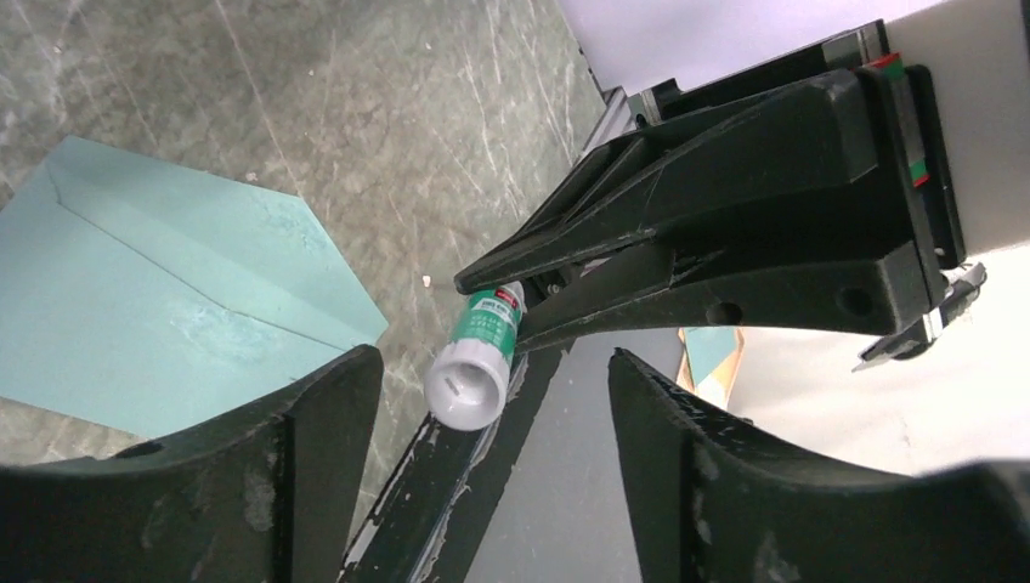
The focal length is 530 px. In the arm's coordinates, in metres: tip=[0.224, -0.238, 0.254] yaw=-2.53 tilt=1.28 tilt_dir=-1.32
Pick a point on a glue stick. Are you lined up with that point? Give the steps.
Glue stick: pixel (470, 371)
Where the gripper would land, going straight down: (492, 356)
Gap right in the image ~ -0.020 m
Gap up in the image ~ -0.006 m
Image right, in the arm's axes = (cos(yaw), sin(yaw)) = (cos(-2.53), sin(-2.53)) = (-0.819, -0.574)
Image up, in the arm's axes = (-sin(yaw), cos(yaw)) = (0.574, -0.819)
Move = gap right * image right + gap up * image up = -0.020 * (-0.819, -0.574) + (-0.006) * (0.574, -0.819) = (0.013, 0.016) m
New position = tip + move = (0.224, -0.238) + (0.013, 0.016) = (0.237, -0.222) m
Length of the move = sqrt(0.013**2 + 0.016**2) = 0.021 m
Lined up (within 0.02 m)? 0.021 >= 0.02, so no
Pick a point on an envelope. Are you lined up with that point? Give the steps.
Envelope: pixel (184, 296)
Where the gripper would land, going straight down: (492, 356)
Gap right in the image ~ -0.010 m
Gap up in the image ~ 0.049 m
Image right, in the arm's axes = (cos(yaw), sin(yaw)) = (cos(-2.53), sin(-2.53)) = (-0.819, -0.574)
Image up, in the arm's axes = (-sin(yaw), cos(yaw)) = (0.574, -0.819)
Move = gap right * image right + gap up * image up = -0.010 * (-0.819, -0.574) + 0.049 * (0.574, -0.819) = (0.036, -0.034) m
New position = tip + move = (0.224, -0.238) + (0.036, -0.034) = (0.260, -0.272) m
Length of the move = sqrt(0.036**2 + (-0.034)**2) = 0.050 m
Lined up (within 0.02 m)? 0.050 >= 0.02, so no
